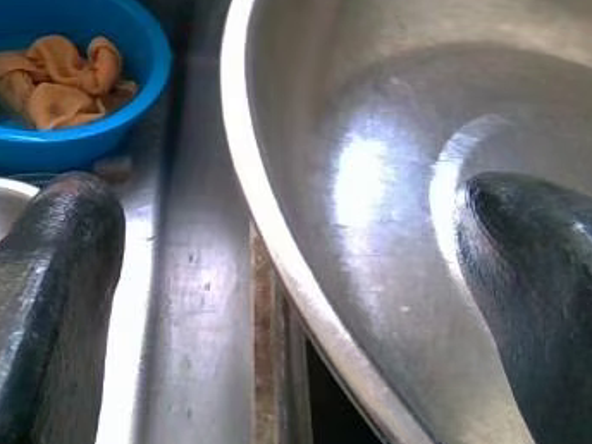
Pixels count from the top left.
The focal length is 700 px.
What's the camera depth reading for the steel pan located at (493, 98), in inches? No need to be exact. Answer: 7 in
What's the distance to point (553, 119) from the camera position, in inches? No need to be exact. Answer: 7 in
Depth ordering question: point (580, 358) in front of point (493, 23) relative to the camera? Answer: yep
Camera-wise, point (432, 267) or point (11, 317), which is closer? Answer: point (11, 317)
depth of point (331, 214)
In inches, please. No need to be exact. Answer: 6 in
